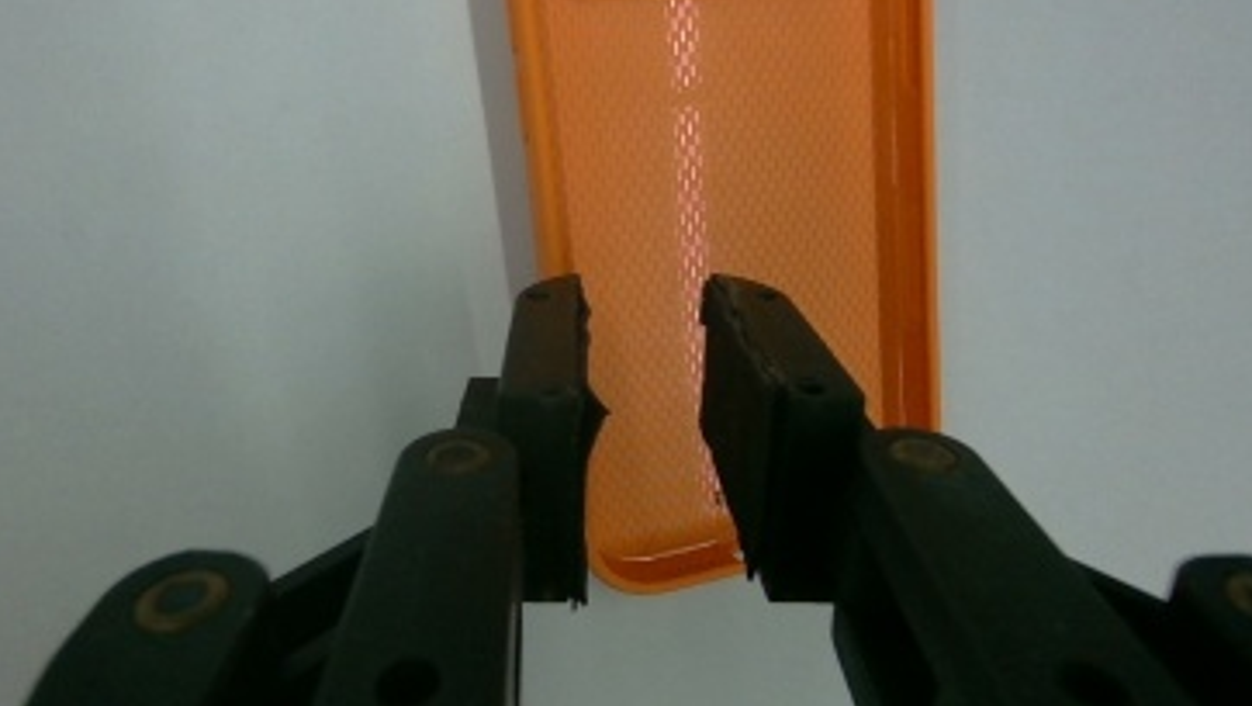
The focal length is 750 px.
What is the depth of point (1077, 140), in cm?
15.8
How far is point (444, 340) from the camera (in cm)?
13.2
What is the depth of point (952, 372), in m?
0.16
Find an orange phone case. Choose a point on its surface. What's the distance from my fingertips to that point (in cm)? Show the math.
Where the fingertips would meet: at (639, 336), depth: about 11.2 cm
Orange phone case: at (724, 67), depth: about 13.7 cm
Ahead = object depth - fingertip depth = 13.7 - 11.2 = 2.5 cm
Right of the fingertips: about 1.8 cm
Down from the fingertips: about -4.8 cm
Total distance = sqrt(ahead^2 + right^2 + down^2) = sqrt(2.5^2 + 1.8^2 + (-4.8)^2) = 5.7 cm
